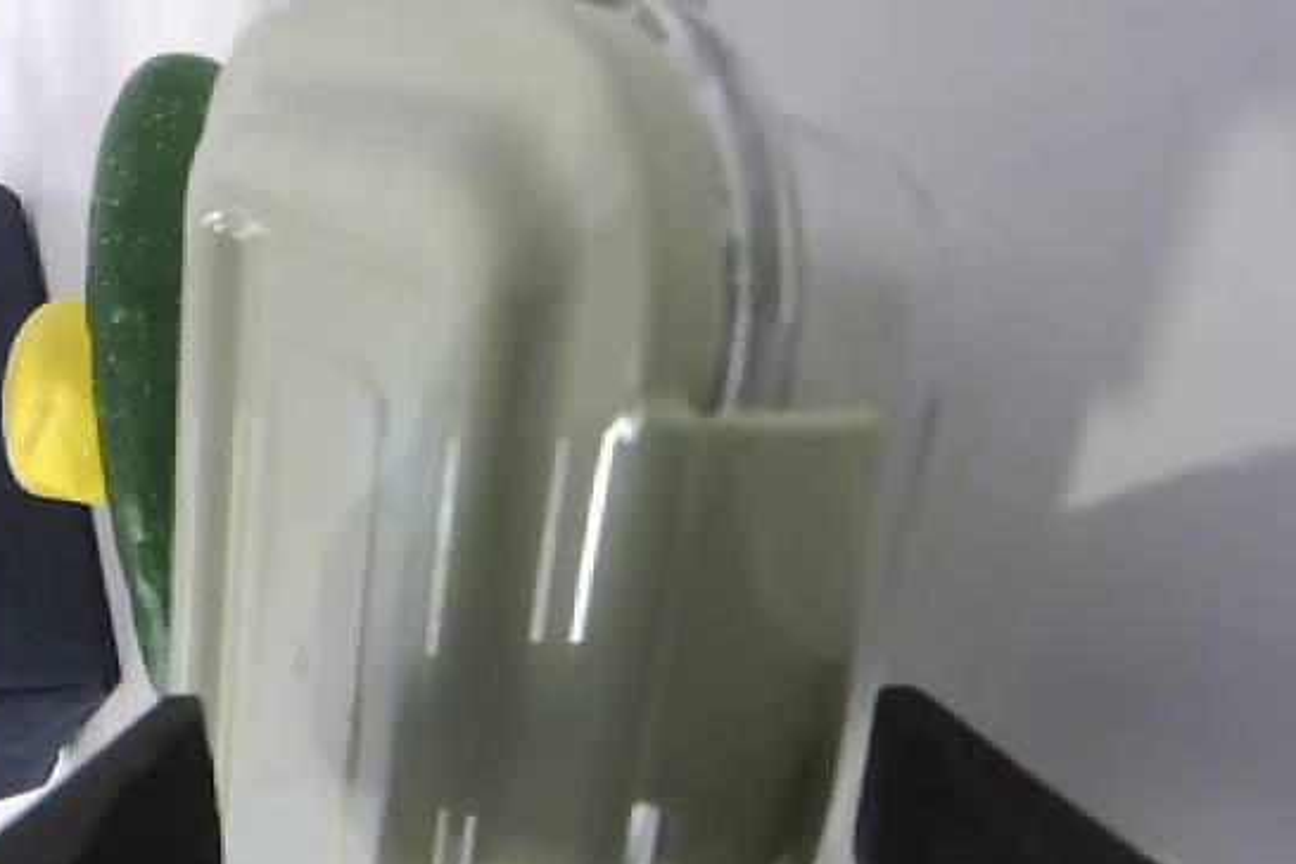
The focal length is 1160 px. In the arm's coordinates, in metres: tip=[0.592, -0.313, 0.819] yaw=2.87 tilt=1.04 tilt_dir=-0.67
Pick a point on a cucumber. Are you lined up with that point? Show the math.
Cucumber: pixel (153, 129)
Going straight down, the gripper lands at: (531, 771)
Gap right in the image ≈ -0.164 m
Gap up in the image ≈ 0.100 m
Image right, in the arm's axes = (cos(yaw), sin(yaw)) = (cos(2.87), sin(2.87)) = (-0.963, 0.268)
Image up, in the arm's axes = (-sin(yaw), cos(yaw)) = (-0.268, -0.963)
Move = gap right × image right + gap up × image up = -0.164 × (-0.963, 0.268) + 0.100 × (-0.268, -0.963) = (0.131, -0.140) m
Goal = tip + move = (0.592, -0.313) + (0.131, -0.140) = (0.723, -0.453) m
Length of the move = √(0.131² + (-0.140)²) = 0.192 m
Lined up (within 0.02 m)? 0.192 ≥ 0.02, so no
